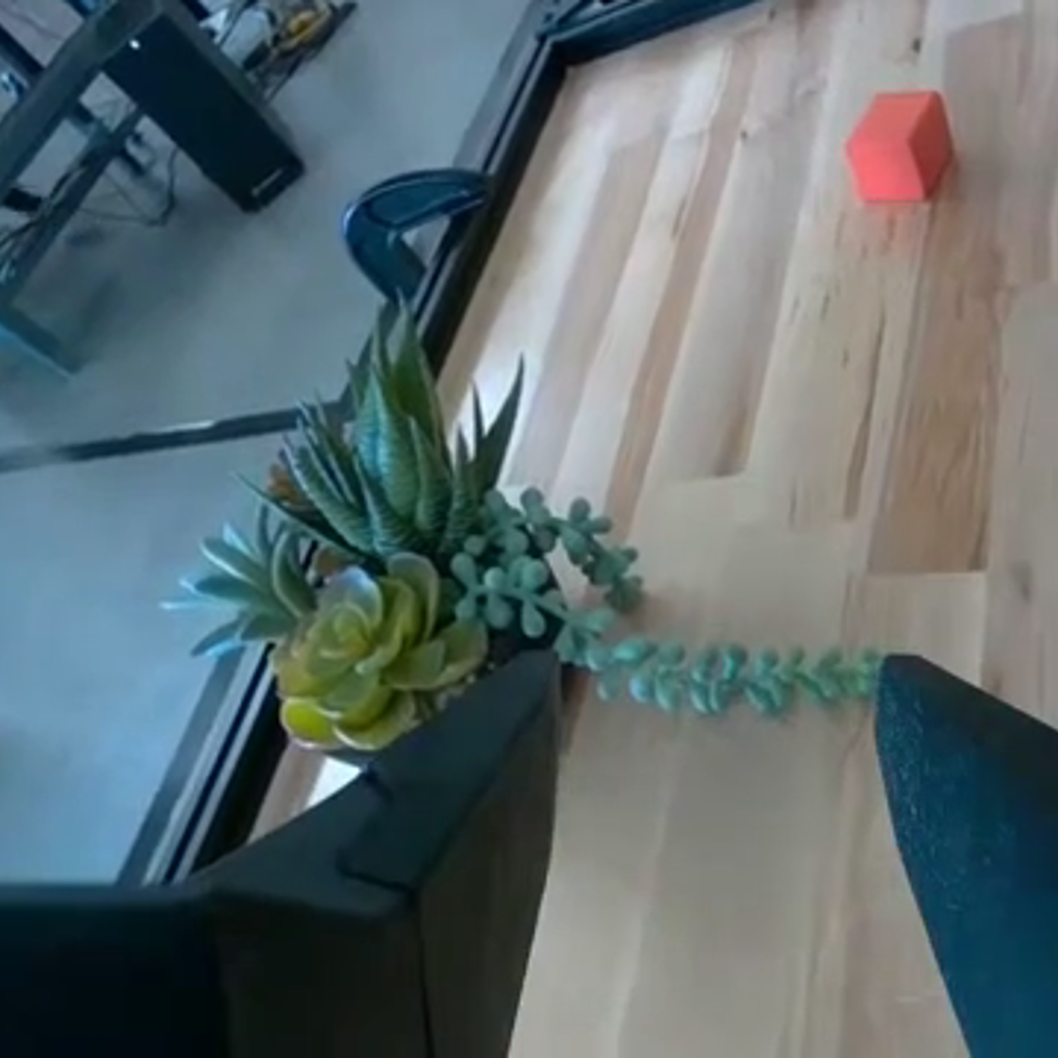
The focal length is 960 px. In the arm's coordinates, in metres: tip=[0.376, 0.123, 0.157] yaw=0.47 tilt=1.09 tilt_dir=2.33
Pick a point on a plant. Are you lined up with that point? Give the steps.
Plant: pixel (362, 665)
Going straight down, the gripper lands at: (1026, 1002)
Error right in the image: about -0.152 m
Error up in the image: about 0.091 m
Image right, in the arm's axes = (cos(yaw), sin(yaw)) = (cos(0.47), sin(0.47)) = (0.892, 0.453)
Image up, in the arm's axes = (-sin(yaw), cos(yaw)) = (-0.453, 0.892)
Move = error right * image right + error up * image up = -0.152 * (0.892, 0.453) + 0.091 * (-0.453, 0.892) = (-0.177, 0.012) m
New position = tip + move = (0.376, 0.123) + (-0.177, 0.012) = (0.199, 0.135) m
Distance to move = sqrt((-0.177)^2 + 0.012^2) = 0.177 m
Lined up (within 0.02 m)? 0.177 >= 0.02, so no
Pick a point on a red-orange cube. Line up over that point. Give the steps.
Red-orange cube: pixel (897, 142)
Going straight down, the gripper lands at: (1026, 1002)
Error right in the image: about 0.029 m, after correcting for the viewing angle (in raw pixels, the point is left of the landing spot)
Error up in the image: about 0.305 m
Image right, in the arm's axes = (cos(yaw), sin(yaw)) = (cos(0.47), sin(0.47)) = (0.892, 0.453)
Image up, in the arm's axes = (-sin(yaw), cos(yaw)) = (-0.453, 0.892)
Move = error right * image right + error up * image up = 0.029 * (0.892, 0.453) + 0.305 * (-0.453, 0.892) = (-0.112, 0.285) m
New position = tip + move = (0.376, 0.123) + (-0.112, 0.285) = (0.264, 0.408) m
Distance to move = sqrt((-0.112)^2 + 0.285^2) = 0.306 m
Already lined up (within 0.02 m)? 0.306 >= 0.02, so no
